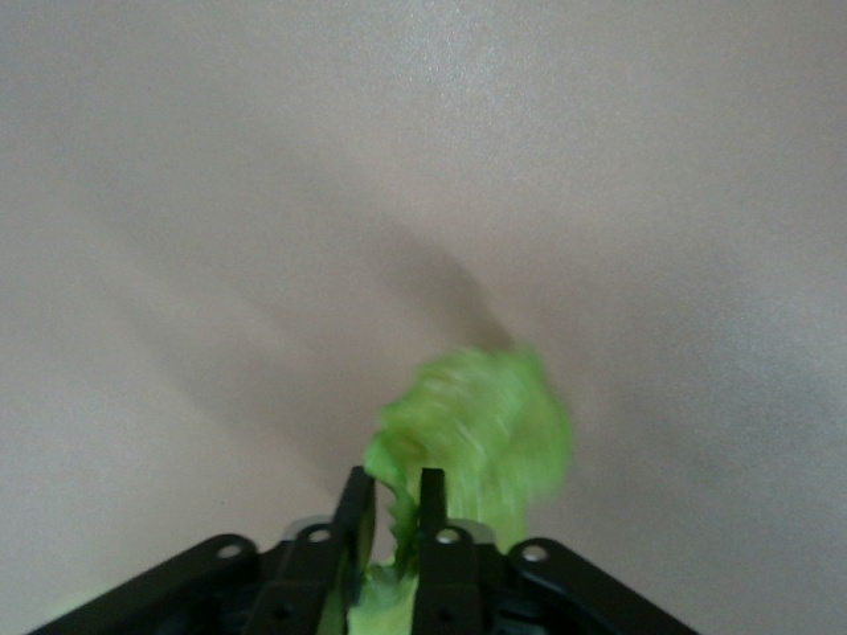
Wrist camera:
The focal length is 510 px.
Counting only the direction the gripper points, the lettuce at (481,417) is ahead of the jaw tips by 2.8 centimeters.
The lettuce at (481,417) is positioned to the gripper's right.
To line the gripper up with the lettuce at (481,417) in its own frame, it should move 3.0 centimeters right and 2.5 centimeters up.
